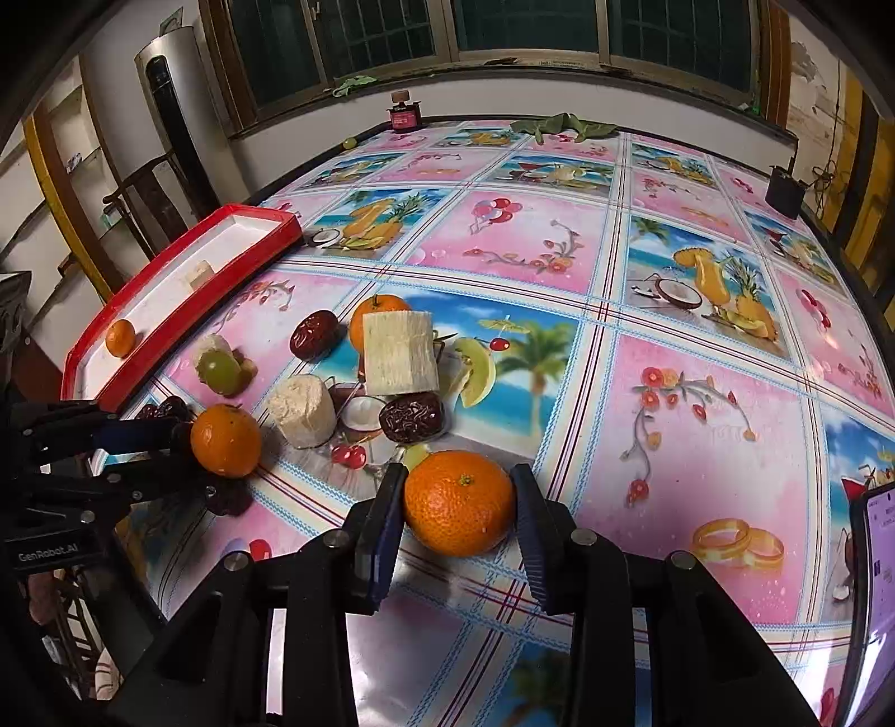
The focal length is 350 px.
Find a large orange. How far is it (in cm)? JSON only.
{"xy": [458, 495], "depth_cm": 9.8}
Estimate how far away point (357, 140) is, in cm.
54.9
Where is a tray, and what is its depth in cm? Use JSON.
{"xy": [238, 238], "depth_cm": 31.5}
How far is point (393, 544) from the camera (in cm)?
9.0
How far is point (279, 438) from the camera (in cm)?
15.4
